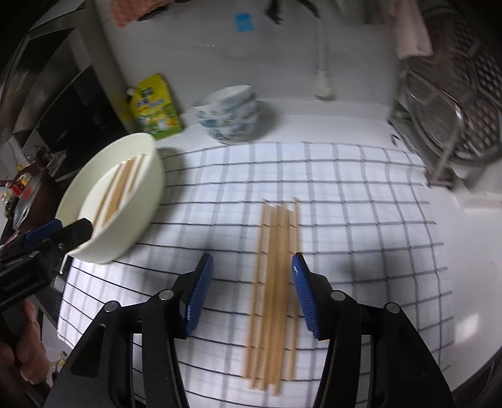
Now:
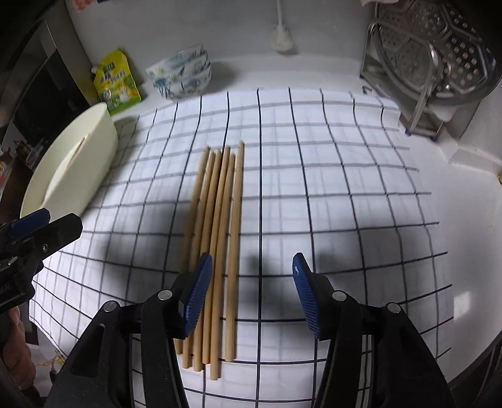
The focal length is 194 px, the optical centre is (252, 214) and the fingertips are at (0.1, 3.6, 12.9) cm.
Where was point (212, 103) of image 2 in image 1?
[264, 153]
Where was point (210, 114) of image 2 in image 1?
[262, 163]
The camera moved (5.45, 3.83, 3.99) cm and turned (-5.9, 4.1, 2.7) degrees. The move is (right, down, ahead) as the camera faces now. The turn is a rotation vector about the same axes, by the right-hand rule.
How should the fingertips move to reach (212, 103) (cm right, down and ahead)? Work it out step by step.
Match in image 1: (264, 153)
Lens distortion: too large to triangulate
Depth ≈ 26.4 cm
Right of the camera ≈ -6.2 cm
Down from the camera ≈ -17.4 cm
From the fingertips = (right, down, depth) - fingertips = (-6.2, -17.4, 26.4) - (0.1, 3.6, 12.9) = (-6.3, -21.0, 13.5) cm
If I closed now, would that point be between the fingertips? no
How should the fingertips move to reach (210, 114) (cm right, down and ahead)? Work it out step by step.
Match in image 1: (262, 163)
Lens distortion: too large to triangulate
Depth ≈ 26.7 cm
Right of the camera ≈ -6.5 cm
Down from the camera ≈ -15.6 cm
From the fingertips = (right, down, depth) - fingertips = (-6.5, -15.6, 26.7) - (0.1, 3.6, 12.9) = (-6.6, -19.2, 13.8) cm
If I closed now, would that point be between the fingertips? no
